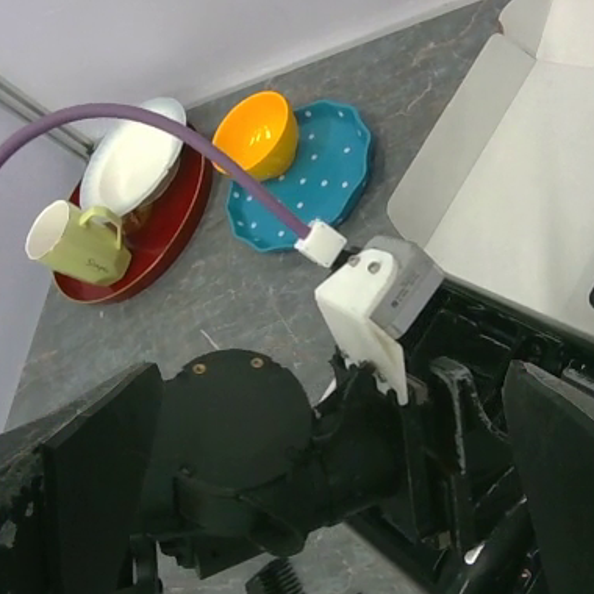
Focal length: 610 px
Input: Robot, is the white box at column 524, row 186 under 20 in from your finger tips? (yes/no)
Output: Yes.
